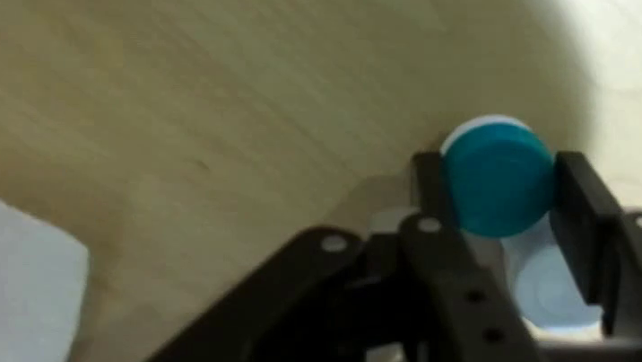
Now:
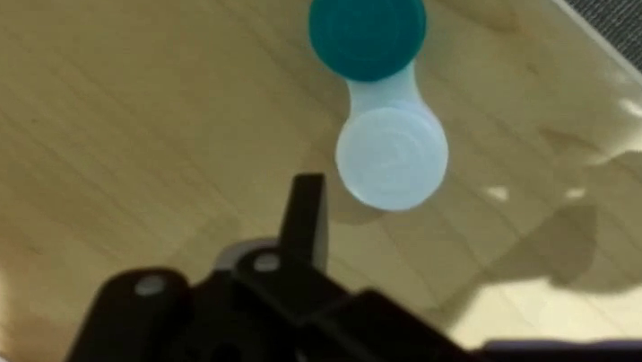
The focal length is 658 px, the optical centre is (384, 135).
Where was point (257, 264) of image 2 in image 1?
on the gripper
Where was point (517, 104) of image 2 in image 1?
out of view
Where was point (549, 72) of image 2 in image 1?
out of view
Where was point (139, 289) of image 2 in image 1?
on the gripper
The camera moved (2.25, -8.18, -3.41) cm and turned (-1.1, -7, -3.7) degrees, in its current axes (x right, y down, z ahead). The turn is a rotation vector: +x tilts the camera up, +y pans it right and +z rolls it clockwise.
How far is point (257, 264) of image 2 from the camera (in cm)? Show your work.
In image 1: it moves with the camera, so can't triangulate
Estimated depth: about 11.3 cm
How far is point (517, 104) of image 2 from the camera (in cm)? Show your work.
In image 1: out of view, so can't triangulate
Estimated depth: about 18.1 cm
